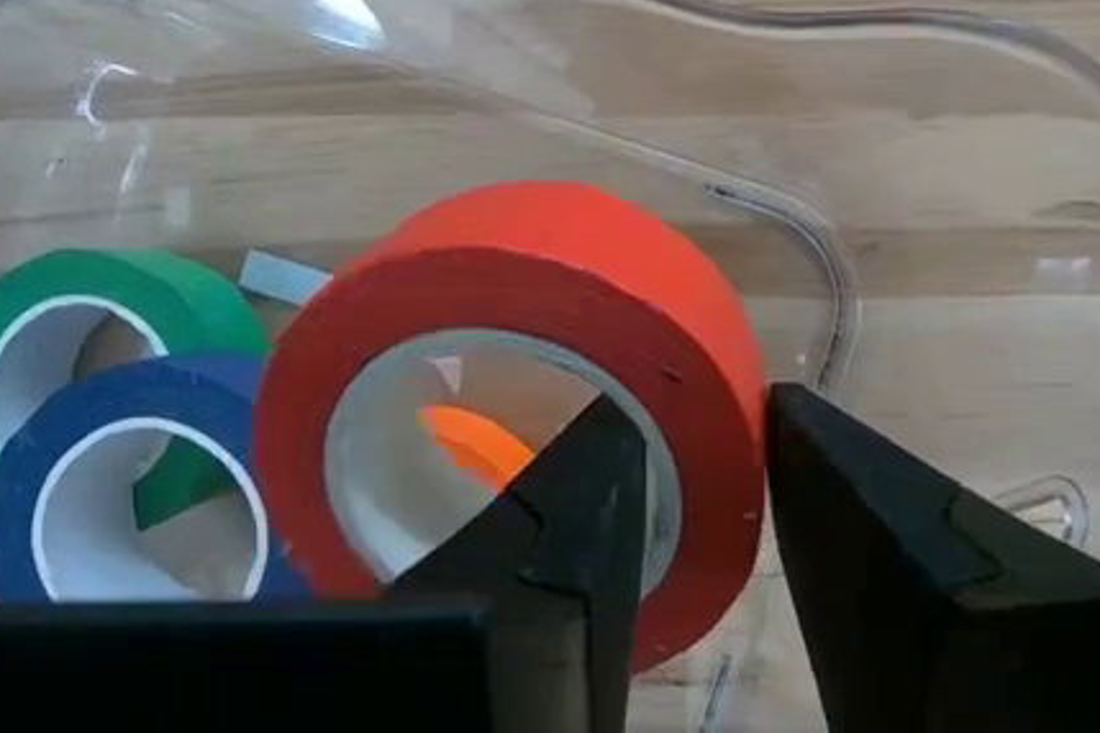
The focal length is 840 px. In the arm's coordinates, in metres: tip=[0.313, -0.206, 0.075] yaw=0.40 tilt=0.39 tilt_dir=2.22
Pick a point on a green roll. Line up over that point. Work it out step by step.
Green roll: pixel (62, 357)
Spot straight below the gripper: (716, 412)
Error right in the image ~ -0.149 m
Error up in the image ~ 0.000 m
Image right, in the arm's axes = (cos(yaw), sin(yaw)) = (cos(0.40), sin(0.40)) = (0.921, 0.389)
Image up, in the arm's axes = (-sin(yaw), cos(yaw)) = (-0.389, 0.921)
Move = error right * image right + error up * image up = -0.149 * (0.921, 0.389) + 0.000 * (-0.389, 0.921) = (-0.137, -0.058) m
Target = tip + move = (0.313, -0.206) + (-0.137, -0.058) = (0.176, -0.264) m
Distance to move = sqrt((-0.137)**2 + (-0.058)**2) = 0.149 m
Already lined up (within 0.02 m)? 0.149 >= 0.02, so no
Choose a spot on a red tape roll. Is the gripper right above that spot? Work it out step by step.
Red tape roll: pixel (521, 388)
Spot straight below the gripper: (716, 412)
Error right in the image ~ -0.045 m
Error up in the image ~ -0.007 m (measured in the arm's xy plane; from this camera angle, the point appears above the landing spot)
Image right, in the arm's axes = (cos(yaw), sin(yaw)) = (cos(0.40), sin(0.40)) = (0.921, 0.389)
Image up, in the arm's axes = (-sin(yaw), cos(yaw)) = (-0.389, 0.921)
Move = error right * image right + error up * image up = -0.045 * (0.921, 0.389) + (-0.007) * (-0.389, 0.921) = (-0.039, -0.024) m
Target = tip + move = (0.313, -0.206) + (-0.039, -0.024) = (0.274, -0.230) m
Distance to move = sqrt((-0.039)**2 + (-0.024)**2) = 0.046 m
Lined up (within 0.02 m)? 0.046 >= 0.02, so no
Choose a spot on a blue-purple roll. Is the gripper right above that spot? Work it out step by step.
Blue-purple roll: pixel (137, 488)
Spot straight below the gripper: (716, 412)
Error right in the image ~ -0.119 m
Error up in the image ~ -0.026 m
Image right, in the arm's axes = (cos(yaw), sin(yaw)) = (cos(0.40), sin(0.40)) = (0.921, 0.389)
Image up, in the arm's axes = (-sin(yaw), cos(yaw)) = (-0.389, 0.921)
Move = error right * image right + error up * image up = -0.119 * (0.921, 0.389) + (-0.026) * (-0.389, 0.921) = (-0.099, -0.070) m
Target = tip + move = (0.313, -0.206) + (-0.099, -0.070) = (0.214, -0.276) m
Distance to move = sqrt((-0.099)**2 + (-0.070)**2) = 0.121 m
Lined up (within 0.02 m)? 0.121 >= 0.02, so no
